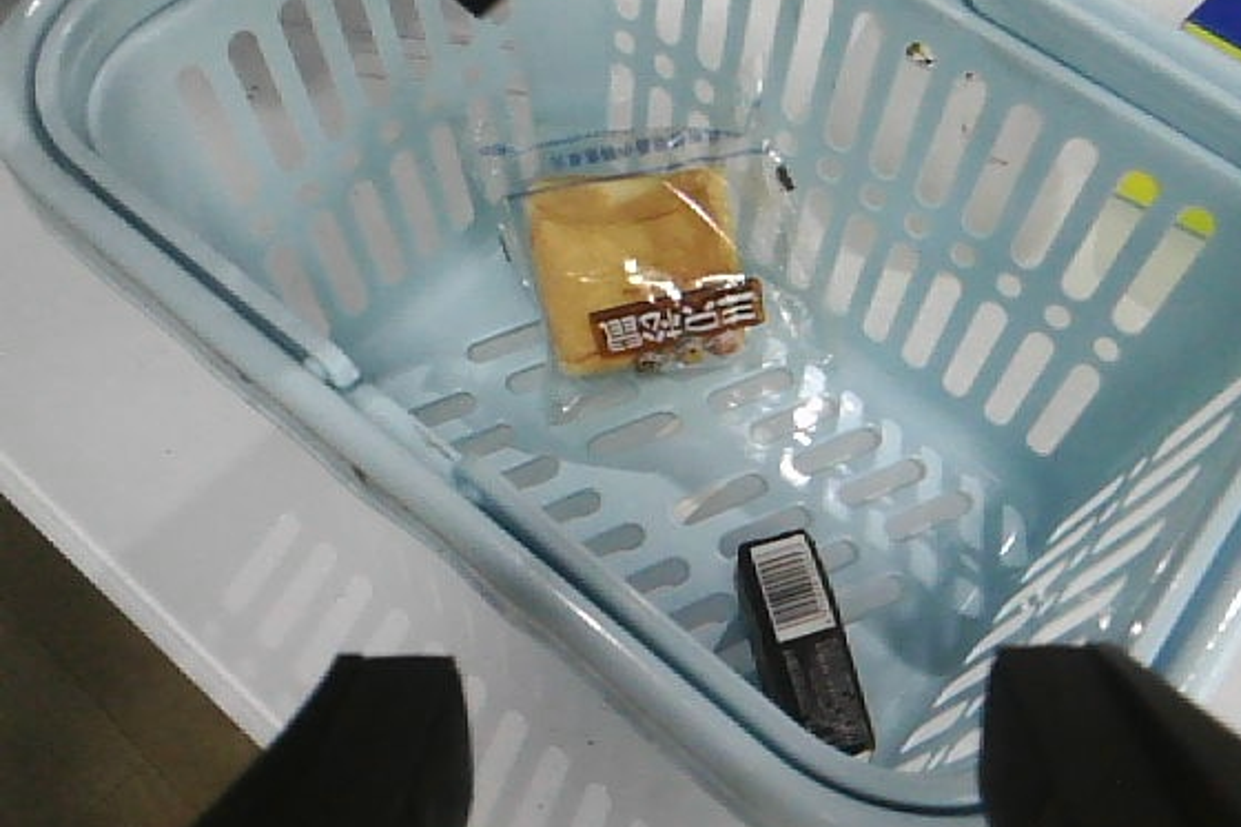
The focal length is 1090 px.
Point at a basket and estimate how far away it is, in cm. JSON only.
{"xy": [1239, 331], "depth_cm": 30.6}
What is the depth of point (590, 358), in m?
0.401
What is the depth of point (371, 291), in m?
0.420
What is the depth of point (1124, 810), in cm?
8.6
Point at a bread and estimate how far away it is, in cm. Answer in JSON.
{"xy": [643, 269], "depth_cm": 39.2}
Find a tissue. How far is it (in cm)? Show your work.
Position in the image: (803, 644)
Edge pixels: (756, 662), (845, 636)
Size in pixels = √((845 − 756)² + (662 − 636)²) = 93 px
True size ≈ 3.0 cm
Distance from the camera = focal length × true size ÷ size in pixels = 1090 × 3.0 ÷ 93 = 35.2 cm
